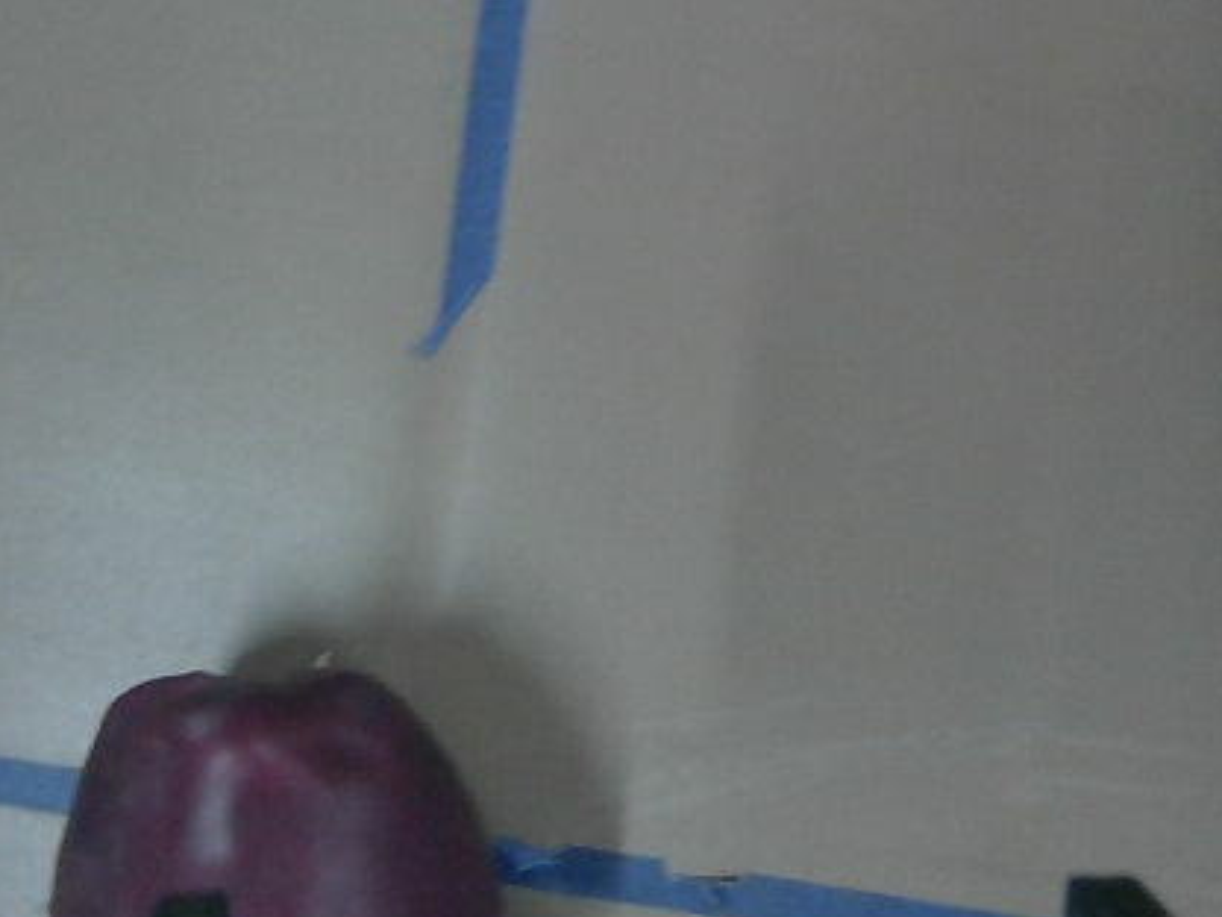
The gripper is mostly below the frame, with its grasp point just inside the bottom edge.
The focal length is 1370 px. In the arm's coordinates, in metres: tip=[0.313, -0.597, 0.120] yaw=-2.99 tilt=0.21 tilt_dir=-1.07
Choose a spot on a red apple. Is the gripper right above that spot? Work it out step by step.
Red apple: pixel (301, 795)
Where the gripper would land: (642, 755)
Gap right in the image ≈ -0.059 m
Gap up in the image ≈ 0.001 m
Image right, in the arm's axes = (cos(yaw), sin(yaw)) = (cos(-2.99), sin(-2.99)) = (-0.989, -0.151)
Image up, in the arm's axes = (-sin(yaw), cos(yaw)) = (0.151, -0.989)
Move = gap right × image right + gap up × image up = -0.059 × (-0.989, -0.151) + 0.001 × (0.151, -0.989) = (0.059, 0.008) m
Goal = tip + move = (0.313, -0.597) + (0.059, 0.008) = (0.372, -0.589) m
Length of the move = √(0.059² + 0.008²) = 0.060 m
Lined up (within 0.02 m)? 0.060 ≥ 0.02, so no
